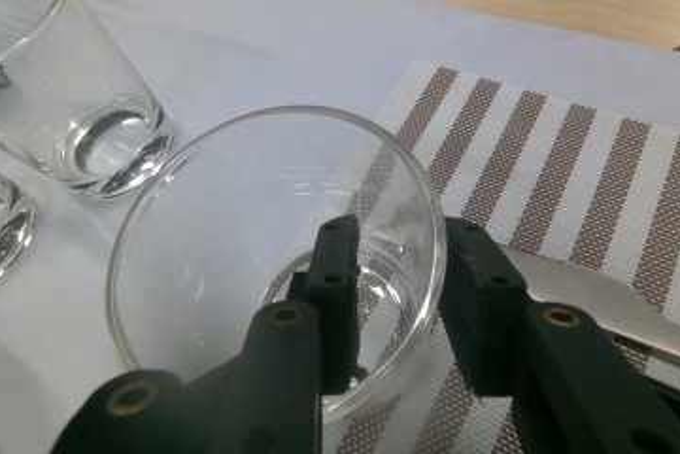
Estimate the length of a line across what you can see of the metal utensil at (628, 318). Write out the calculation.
True size: about 1.6 cm
Edge pixels: (621, 335), (640, 295)
Apparent size = sqrt((640 - 621)^2 + (335 - 295)^2) = 44 px
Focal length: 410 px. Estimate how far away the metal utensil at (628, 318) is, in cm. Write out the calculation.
Depth = focal length * true size / apparent size = 410 * 1.6 / 44 = 14.9 cm
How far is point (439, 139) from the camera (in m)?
0.195
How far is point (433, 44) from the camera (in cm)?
22.4
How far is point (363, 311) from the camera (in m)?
0.162
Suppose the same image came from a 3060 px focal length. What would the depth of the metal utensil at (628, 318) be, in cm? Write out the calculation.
Depth = focal length * true size / apparent size = 3060 * 1.6 / 44 = 111.3 cm
